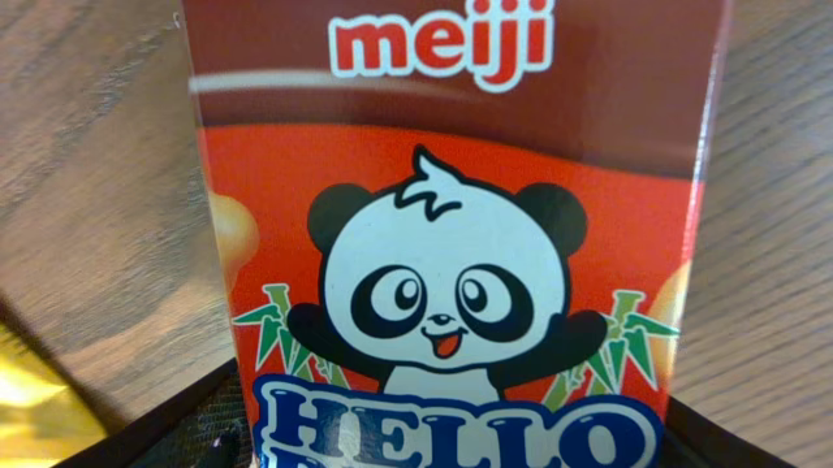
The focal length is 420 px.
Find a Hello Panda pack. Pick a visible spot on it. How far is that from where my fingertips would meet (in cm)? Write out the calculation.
Where the fingertips would meet: at (411, 387), depth ≈ 9.5 cm
Hello Panda pack: at (456, 142), depth ≈ 4.5 cm
Ahead = object depth - fingertip depth = 4.5 - 9.5 = -5.0 cm
Right of the fingertips ≈ 0.5 cm
Down from the fingertips ≈ -4.5 cm
Distance = √(ahead² + right² + down²) = √((-5.0)² + 0.5² + (-4.5)²) = 6.7 cm
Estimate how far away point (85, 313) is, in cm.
10.4
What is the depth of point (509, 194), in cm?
4.7
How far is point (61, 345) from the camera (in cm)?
10.8
